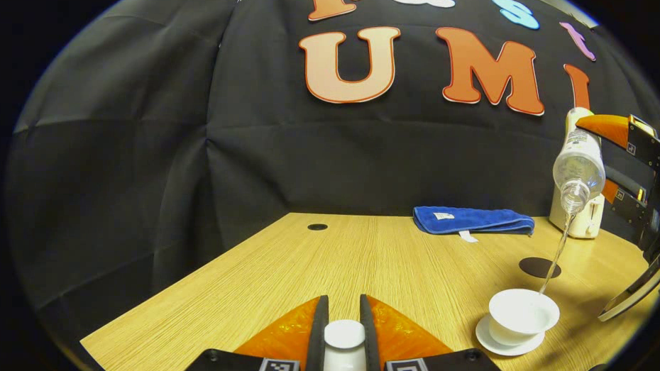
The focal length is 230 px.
The distance from the camera to the folded blue cloth at column 472, row 220 is 544 millimeters.
Measured from the camera, the wooden table at column 284, row 277 is 345 millimeters away.
Ranking pixel column 359, row 130 and the white teacup lid at column 344, row 351 by depth, the farther comes out as pixel column 359, row 130.
The camera is separated from pixel column 393, row 43 by 565 millimeters.
Looking at pixel column 265, row 309 and pixel column 323, row 282, the one further back is pixel column 323, row 282.
